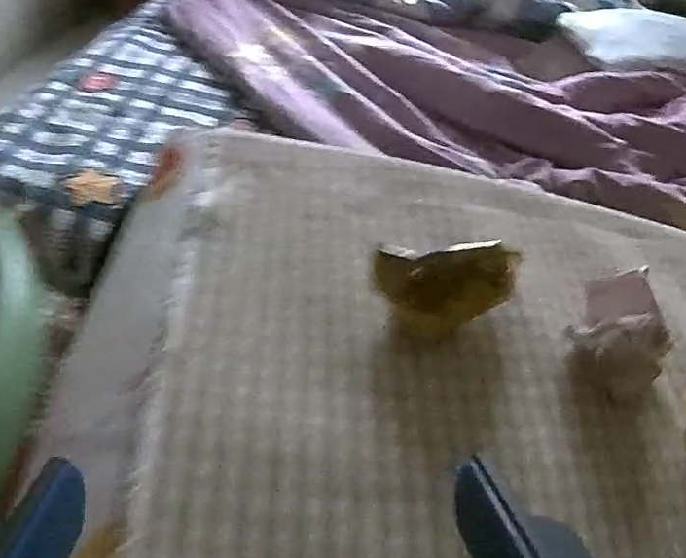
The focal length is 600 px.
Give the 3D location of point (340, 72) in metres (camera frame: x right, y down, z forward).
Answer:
(0.001, -0.429, 1.198)

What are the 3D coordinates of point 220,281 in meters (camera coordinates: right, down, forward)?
(-0.057, 0.001, 0.277)

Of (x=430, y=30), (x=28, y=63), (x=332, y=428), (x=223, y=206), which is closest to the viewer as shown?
(x=332, y=428)

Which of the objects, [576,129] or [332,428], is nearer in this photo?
[332,428]

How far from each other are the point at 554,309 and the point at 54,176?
2.482 feet

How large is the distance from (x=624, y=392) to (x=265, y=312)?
7.06 inches

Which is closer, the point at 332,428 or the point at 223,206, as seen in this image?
the point at 332,428

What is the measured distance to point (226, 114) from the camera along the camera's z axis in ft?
3.513

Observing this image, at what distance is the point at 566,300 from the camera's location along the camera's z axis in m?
0.321

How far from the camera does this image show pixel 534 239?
0.355 m

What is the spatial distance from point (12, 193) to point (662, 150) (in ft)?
3.909

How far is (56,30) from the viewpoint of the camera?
2.318 metres

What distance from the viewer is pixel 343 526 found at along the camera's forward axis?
7.88 inches

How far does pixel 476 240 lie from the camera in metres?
0.341

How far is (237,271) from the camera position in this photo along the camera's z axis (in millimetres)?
285

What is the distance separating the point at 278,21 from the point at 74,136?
629 millimetres

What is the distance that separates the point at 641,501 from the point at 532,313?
0.374ft

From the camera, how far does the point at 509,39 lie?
147.5cm

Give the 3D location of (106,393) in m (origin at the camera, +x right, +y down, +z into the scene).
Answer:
(-0.092, 0.045, 0.219)

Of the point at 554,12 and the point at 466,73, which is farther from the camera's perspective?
the point at 554,12

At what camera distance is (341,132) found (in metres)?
1.029

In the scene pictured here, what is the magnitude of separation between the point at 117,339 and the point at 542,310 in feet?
0.702

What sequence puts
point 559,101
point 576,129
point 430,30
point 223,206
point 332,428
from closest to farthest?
point 332,428, point 223,206, point 576,129, point 559,101, point 430,30
